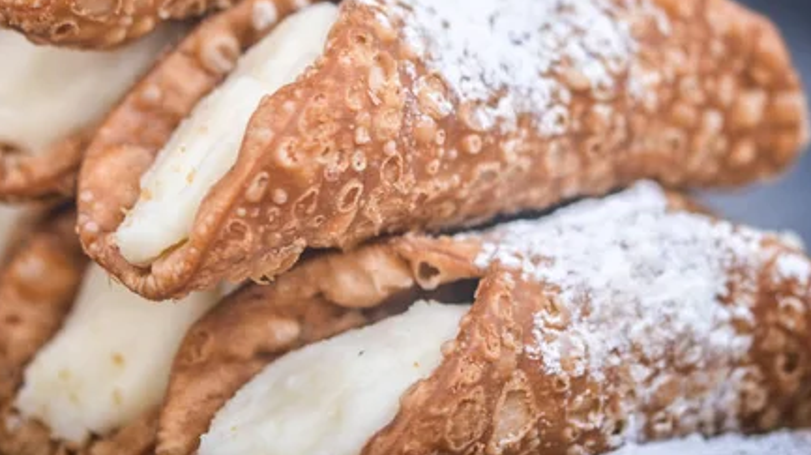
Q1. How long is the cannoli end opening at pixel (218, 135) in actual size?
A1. approximately 4.6 centimeters

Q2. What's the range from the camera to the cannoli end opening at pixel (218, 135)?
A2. approximately 25.8 centimeters

